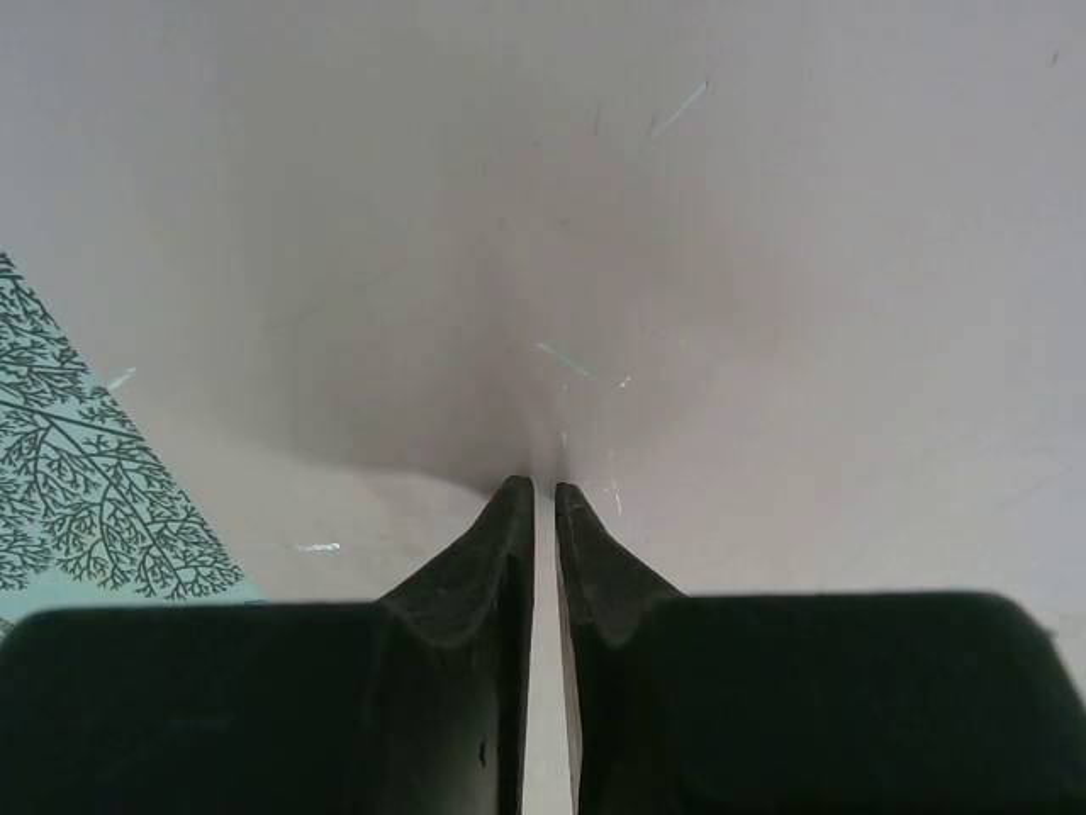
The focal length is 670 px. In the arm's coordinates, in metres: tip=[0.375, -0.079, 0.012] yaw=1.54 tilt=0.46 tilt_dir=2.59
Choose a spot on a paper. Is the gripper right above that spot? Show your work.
Paper: at (106, 493)
Spot straight below the gripper: (539, 485)
Gap right in the image ≈ -0.088 m
Gap up in the image ≈ 0.011 m
Image right, in the arm's axes = (cos(yaw), sin(yaw)) = (cos(1.54), sin(1.54)) = (0.031, 1.000)
Image up, in the arm's axes = (-sin(yaw), cos(yaw)) = (-1.000, 0.031)
Move = gap right · image right + gap up · image up = -0.088 · (0.031, 1.000) + 0.011 · (-1.000, 0.031) = (-0.014, -0.088) m
New position = tip + move = (0.375, -0.079) + (-0.014, -0.088) = (0.361, -0.167) m
Length of the move = √((-0.014)² + (-0.088)²) = 0.089 m
Lined up (within 0.02 m)? 0.089 ≥ 0.02, so no
